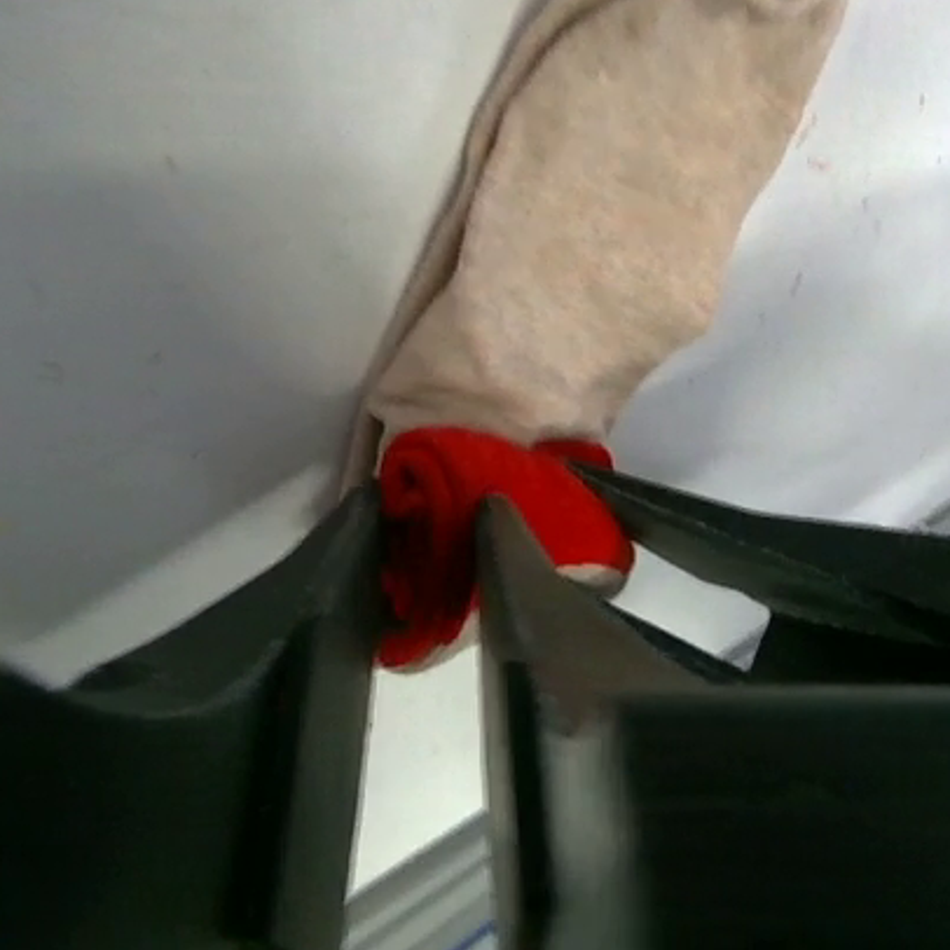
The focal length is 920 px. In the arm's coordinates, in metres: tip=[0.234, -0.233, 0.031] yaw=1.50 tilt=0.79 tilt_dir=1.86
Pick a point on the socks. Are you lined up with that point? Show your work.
Socks: pixel (623, 211)
Spot straight below the gripper: (430, 510)
Error right in the picture ≈ 0.062 m
Error up in the picture ≈ 0.029 m
Picture right, in the arm's axes = (cos(yaw), sin(yaw)) = (cos(1.50), sin(1.50)) = (0.071, 0.997)
Picture up, in the arm's axes = (-sin(yaw), cos(yaw)) = (-0.997, 0.071)
Move = error right * picture right + error up * picture up = 0.062 * (0.071, 0.997) + 0.029 * (-0.997, 0.071) = (-0.025, 0.064) m
New position = tip + move = (0.234, -0.233) + (-0.025, 0.064) = (0.209, -0.169) m
Distance to move = sqrt((-0.025)^2 + 0.064^2) = 0.069 m
Lined up (within 0.02 m)? 0.069 >= 0.02, so no
